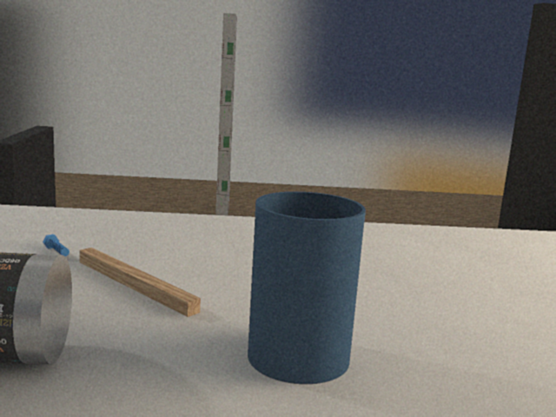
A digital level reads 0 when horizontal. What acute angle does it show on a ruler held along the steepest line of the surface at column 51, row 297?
90°
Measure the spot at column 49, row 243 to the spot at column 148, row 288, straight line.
14 cm
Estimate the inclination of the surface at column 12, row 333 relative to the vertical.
1°
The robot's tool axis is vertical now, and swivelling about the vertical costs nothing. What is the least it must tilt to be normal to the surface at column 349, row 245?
90°
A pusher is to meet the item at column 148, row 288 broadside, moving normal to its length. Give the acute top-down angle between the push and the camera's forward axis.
42°
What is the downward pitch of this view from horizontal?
15°
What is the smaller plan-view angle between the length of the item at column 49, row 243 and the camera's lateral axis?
51°
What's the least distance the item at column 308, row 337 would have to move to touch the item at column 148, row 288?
6 cm
